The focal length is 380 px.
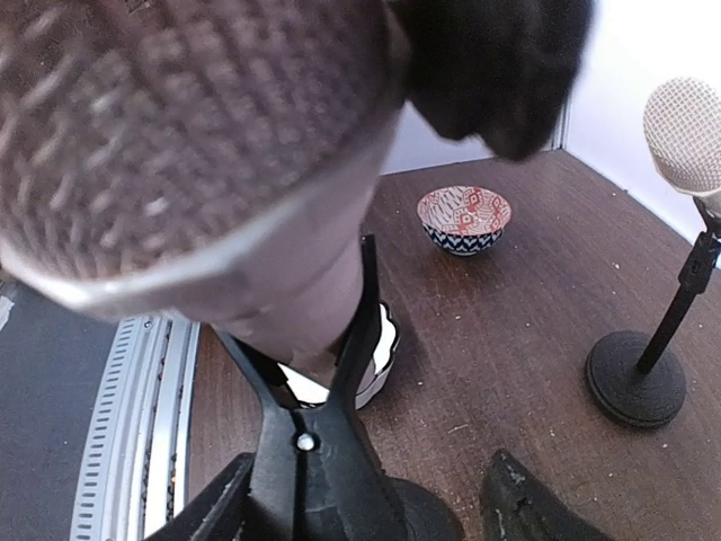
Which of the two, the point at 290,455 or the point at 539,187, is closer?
the point at 290,455

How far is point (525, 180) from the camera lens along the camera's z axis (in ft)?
2.044

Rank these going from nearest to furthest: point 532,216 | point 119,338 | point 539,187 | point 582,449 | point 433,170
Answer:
point 582,449 < point 119,338 < point 532,216 < point 539,187 < point 433,170

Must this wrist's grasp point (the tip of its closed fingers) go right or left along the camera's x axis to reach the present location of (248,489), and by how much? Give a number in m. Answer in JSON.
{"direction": "left", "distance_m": 0.030}

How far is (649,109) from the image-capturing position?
0.116 meters

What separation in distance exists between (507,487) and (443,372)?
280mm

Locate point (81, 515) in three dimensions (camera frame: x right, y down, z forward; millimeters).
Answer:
(-266, 231, 235)

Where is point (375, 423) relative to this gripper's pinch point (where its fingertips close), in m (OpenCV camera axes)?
(0.007, 0.079, 0.219)

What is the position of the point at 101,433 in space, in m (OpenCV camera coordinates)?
(-0.276, 0.173, 0.307)

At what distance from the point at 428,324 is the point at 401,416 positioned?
0.368 feet

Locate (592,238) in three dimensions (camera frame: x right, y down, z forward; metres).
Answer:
(0.321, -0.041, 0.478)

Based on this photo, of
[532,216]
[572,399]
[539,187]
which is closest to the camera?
[572,399]

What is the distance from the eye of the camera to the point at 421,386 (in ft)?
1.107

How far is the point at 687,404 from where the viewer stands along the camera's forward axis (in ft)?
0.862

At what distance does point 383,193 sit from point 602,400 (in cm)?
46.1

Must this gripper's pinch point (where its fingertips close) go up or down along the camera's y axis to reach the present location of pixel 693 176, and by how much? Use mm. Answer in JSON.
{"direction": "up", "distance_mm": 90}

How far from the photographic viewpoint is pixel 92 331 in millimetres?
428

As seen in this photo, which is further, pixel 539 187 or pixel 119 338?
pixel 539 187

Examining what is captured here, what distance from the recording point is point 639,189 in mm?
565

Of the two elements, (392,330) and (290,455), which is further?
(392,330)

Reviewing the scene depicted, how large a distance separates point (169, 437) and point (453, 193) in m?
0.450

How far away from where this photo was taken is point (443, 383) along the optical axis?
0.336 meters

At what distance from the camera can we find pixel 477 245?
1.418 ft

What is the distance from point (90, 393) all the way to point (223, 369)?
17.6 centimetres

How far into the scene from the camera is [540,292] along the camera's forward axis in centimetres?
41.1

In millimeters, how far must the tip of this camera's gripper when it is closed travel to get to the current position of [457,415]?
241

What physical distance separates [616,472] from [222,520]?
0.314 metres
